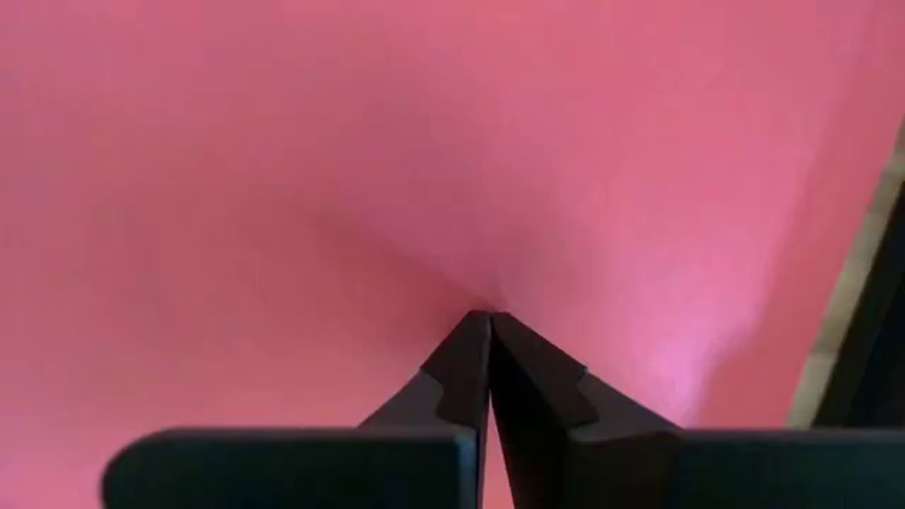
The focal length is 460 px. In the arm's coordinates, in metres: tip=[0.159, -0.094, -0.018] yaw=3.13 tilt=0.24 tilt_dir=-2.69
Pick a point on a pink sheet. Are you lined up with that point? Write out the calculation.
Pink sheet: at (308, 174)
Spot straight below the gripper: (494, 333)
Error right in the image ≈ -0.039 m
Error up in the image ≈ 0.038 m
Image right, in the arm's axes = (cos(yaw), sin(yaw)) = (cos(3.13), sin(3.13)) = (-1.000, 0.012)
Image up, in the arm's axes = (-sin(yaw), cos(yaw)) = (-0.012, -1.000)
Move = error right × image right + error up × image up = -0.039 × (-1.000, 0.012) + 0.038 × (-0.012, -1.000) = (0.039, -0.038) m
New position = tip + move = (0.159, -0.094) + (0.039, -0.038) = (0.198, -0.132) m
Length of the move = √(0.039² + (-0.038)²) = 0.054 m
Lined up (within 0.02 m)? 0.054 ≥ 0.02, so no
